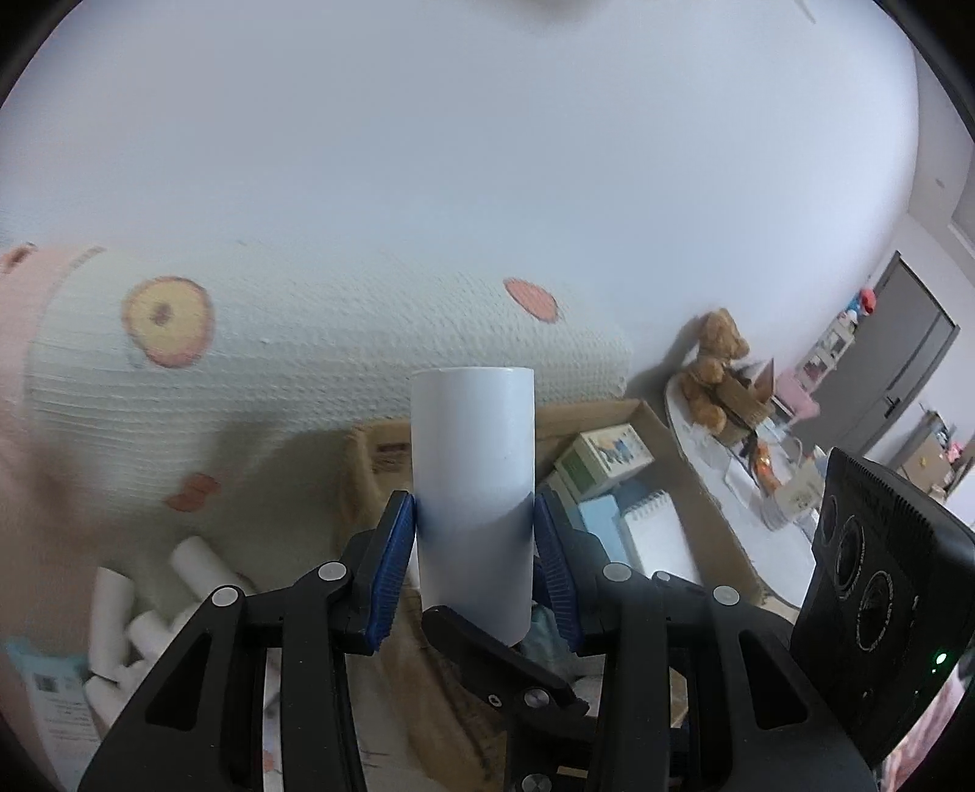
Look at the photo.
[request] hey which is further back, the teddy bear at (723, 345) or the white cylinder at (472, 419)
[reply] the teddy bear
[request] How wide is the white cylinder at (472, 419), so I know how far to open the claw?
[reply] 3.6 centimetres
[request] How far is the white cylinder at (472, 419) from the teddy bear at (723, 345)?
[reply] 77.6 centimetres
